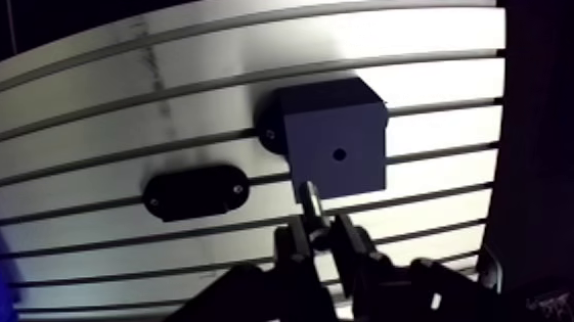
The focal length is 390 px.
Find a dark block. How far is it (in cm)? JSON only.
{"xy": [314, 139], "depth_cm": 27.9}
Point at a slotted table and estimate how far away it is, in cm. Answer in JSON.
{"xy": [125, 97], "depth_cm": 33.1}
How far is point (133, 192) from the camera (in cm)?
38.2
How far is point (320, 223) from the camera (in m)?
0.17
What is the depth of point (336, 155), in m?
0.29
